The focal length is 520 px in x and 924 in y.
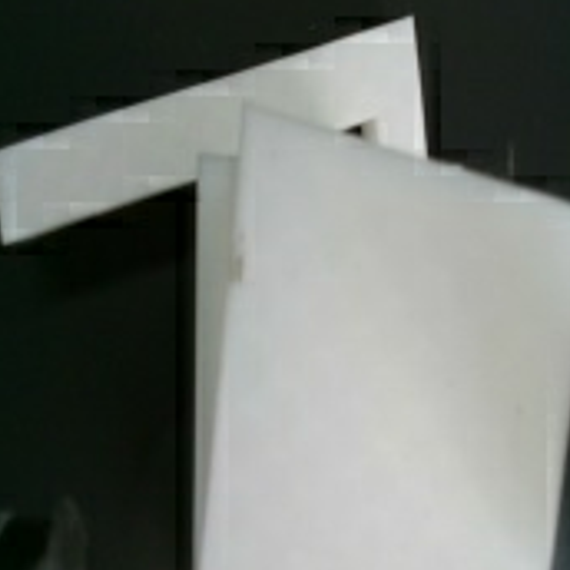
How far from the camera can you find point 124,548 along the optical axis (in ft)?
0.822

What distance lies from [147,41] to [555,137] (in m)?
0.199

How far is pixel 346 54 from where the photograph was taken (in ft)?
0.710

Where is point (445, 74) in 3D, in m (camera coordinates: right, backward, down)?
(0.078, -0.251, -0.058)

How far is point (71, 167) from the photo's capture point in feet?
0.689

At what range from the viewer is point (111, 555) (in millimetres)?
250

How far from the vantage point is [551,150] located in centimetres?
25.7

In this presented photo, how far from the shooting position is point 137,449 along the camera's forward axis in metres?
0.248

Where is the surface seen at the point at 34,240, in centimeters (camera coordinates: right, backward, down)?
(-11.1, -24.0, -1.1)

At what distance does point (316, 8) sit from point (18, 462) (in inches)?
7.05

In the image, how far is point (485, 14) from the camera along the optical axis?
0.250 meters

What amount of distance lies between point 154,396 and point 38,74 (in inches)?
3.72

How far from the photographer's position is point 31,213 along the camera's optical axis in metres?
0.210

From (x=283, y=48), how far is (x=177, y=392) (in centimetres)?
10.3

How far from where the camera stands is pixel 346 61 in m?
0.217

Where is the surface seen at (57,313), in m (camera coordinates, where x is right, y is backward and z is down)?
(-0.102, -0.242, 0.007)

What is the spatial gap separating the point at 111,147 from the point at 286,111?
0.230 ft

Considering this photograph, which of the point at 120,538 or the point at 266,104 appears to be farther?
the point at 120,538

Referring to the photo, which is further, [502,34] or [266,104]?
[502,34]

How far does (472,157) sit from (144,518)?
18.6cm

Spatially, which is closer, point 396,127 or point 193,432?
point 396,127
